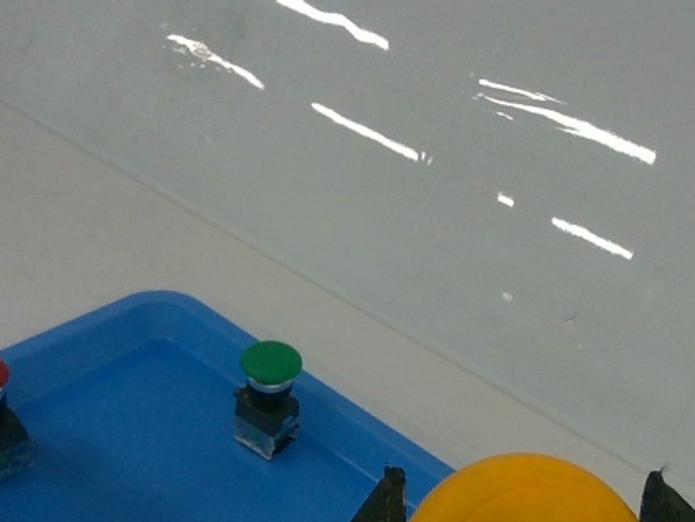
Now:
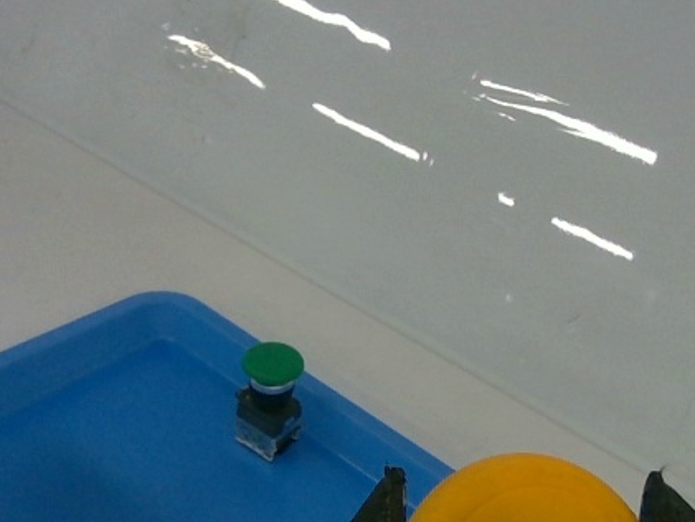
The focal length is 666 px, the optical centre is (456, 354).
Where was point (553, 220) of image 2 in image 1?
[552, 220]
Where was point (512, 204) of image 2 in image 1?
[511, 203]
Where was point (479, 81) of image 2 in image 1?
[477, 81]
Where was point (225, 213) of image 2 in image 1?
[223, 213]
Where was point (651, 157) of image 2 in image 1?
[649, 156]
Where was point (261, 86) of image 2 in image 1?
[259, 86]
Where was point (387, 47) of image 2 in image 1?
[385, 46]
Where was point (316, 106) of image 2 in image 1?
[314, 105]
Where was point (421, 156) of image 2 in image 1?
[419, 155]
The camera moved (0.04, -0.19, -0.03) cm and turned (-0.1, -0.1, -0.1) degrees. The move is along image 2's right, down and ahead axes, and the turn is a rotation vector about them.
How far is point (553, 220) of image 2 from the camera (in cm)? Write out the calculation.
Match in image 1: (552, 220)
Lens distortion: small
With the camera's turn undone = (552, 220) rotated by (0.1, 0.1, 0.1) degrees = (553, 219)
Shift in y = 219 − 220 = -1 px, too small to triangulate
Depth by eye ≈ 55.5 cm
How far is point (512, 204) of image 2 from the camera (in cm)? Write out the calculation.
Match in image 1: (511, 203)
Lens distortion: small
With the camera's turn undone = (511, 203) rotated by (0.1, 0.1, 0.1) degrees = (512, 202)
Shift in y = 202 − 204 = -2 px, too small to triangulate
Depth by eye ≈ 56.5 cm
